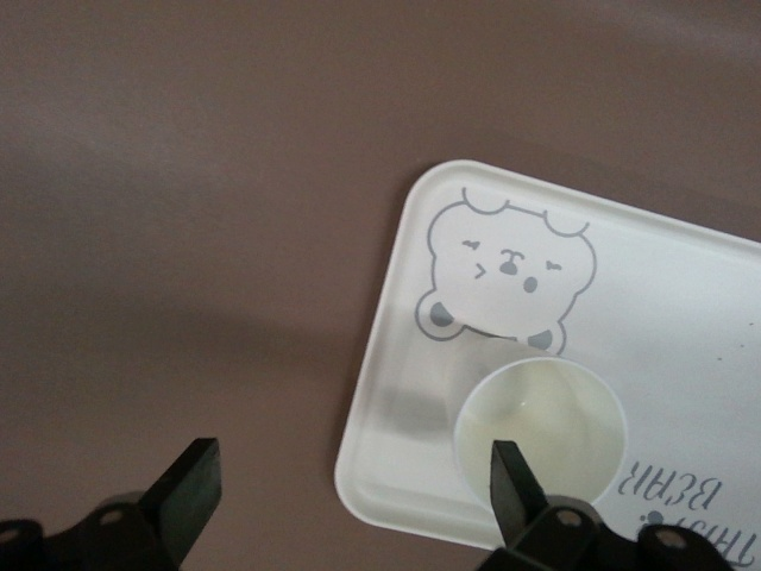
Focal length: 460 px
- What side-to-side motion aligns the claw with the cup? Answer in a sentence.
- I'd say 0.10 metres to the right.
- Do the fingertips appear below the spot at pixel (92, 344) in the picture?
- Yes.
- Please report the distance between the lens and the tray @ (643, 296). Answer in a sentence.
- The depth is 0.28 metres.
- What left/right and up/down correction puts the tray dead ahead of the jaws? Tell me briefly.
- Approximately 0.17 metres to the right and 0.05 metres up.
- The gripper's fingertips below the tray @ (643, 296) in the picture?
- Yes.
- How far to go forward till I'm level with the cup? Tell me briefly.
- Close to 0.11 metres.
